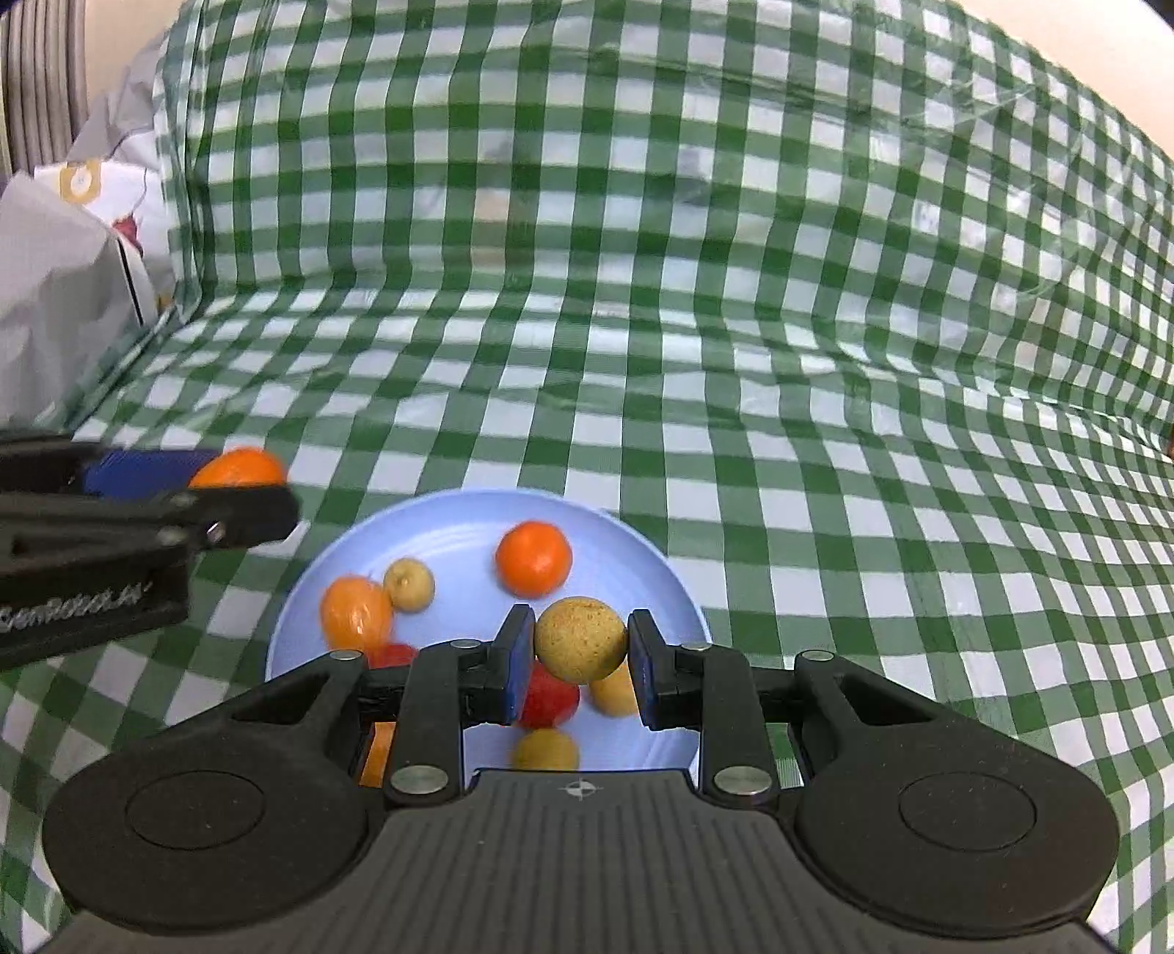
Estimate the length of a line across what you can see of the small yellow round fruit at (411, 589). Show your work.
Actual size ≈ 2.6 cm
Endpoints: (397, 560), (422, 609)
Apparent size = sqrt((422 - 397)^2 + (609 - 560)^2) = 55 px
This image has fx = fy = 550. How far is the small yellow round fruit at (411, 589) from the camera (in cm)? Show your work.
Depth = focal length * actual size / apparent size = 550 * 2.6 / 55 = 26.0 cm
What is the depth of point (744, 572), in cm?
29.9
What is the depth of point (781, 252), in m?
0.467
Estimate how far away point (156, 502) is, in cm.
10.2
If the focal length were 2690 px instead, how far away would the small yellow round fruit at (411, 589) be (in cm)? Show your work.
Depth = focal length * actual size / apparent size = 2690 * 2.6 / 55 = 127.2 cm
